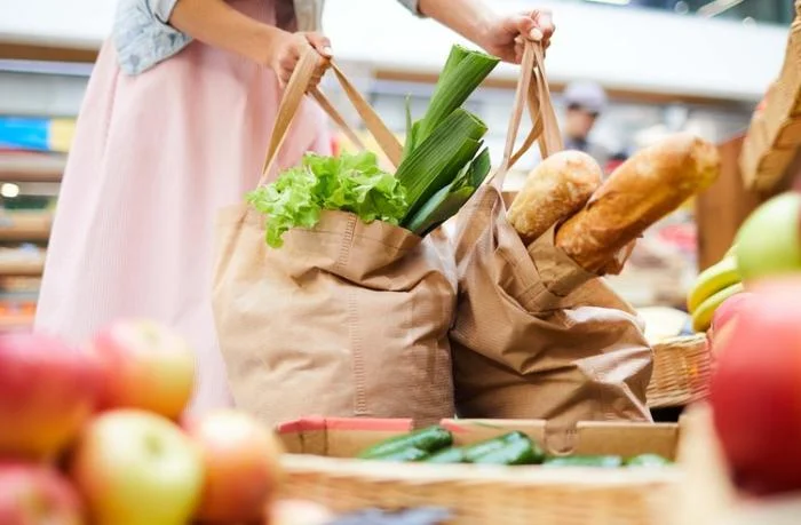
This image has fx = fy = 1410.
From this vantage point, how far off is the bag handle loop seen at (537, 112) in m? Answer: 2.46
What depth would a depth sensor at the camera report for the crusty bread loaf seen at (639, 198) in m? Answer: 1.98
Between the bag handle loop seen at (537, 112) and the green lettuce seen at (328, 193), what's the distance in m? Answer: 0.46
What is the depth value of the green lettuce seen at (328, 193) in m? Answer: 2.21
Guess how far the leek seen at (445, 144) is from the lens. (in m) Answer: 2.25
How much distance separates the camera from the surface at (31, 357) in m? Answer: 1.38
